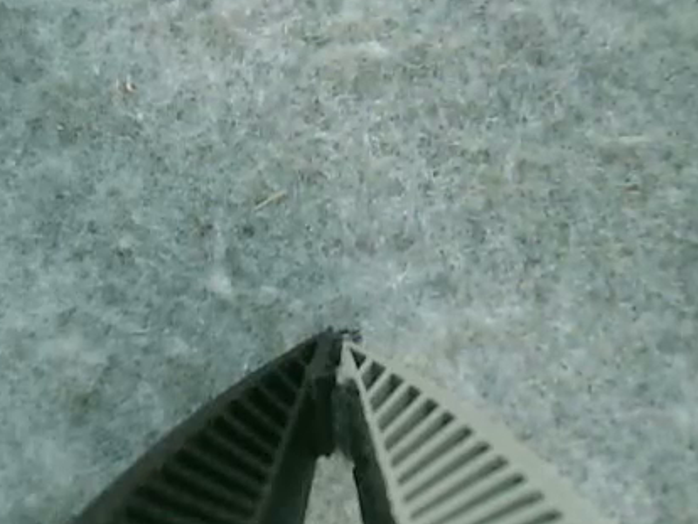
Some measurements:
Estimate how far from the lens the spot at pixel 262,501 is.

9.1 centimeters

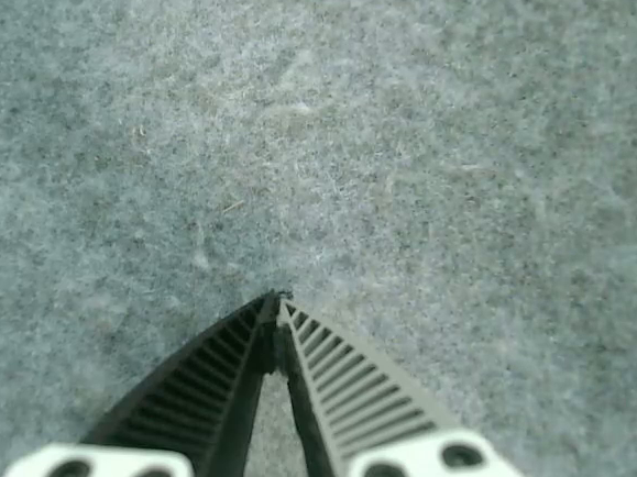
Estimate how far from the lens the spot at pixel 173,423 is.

8.3 centimeters

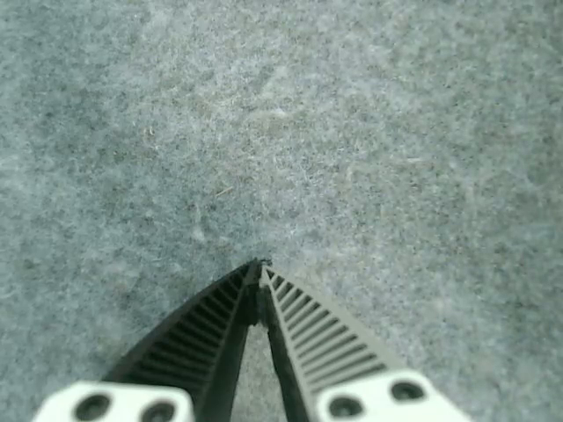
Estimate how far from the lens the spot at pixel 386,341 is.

13.3 centimeters

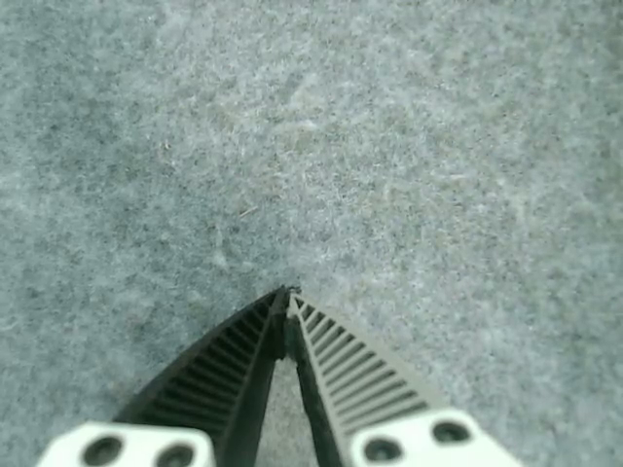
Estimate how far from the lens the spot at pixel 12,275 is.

13.7 centimeters

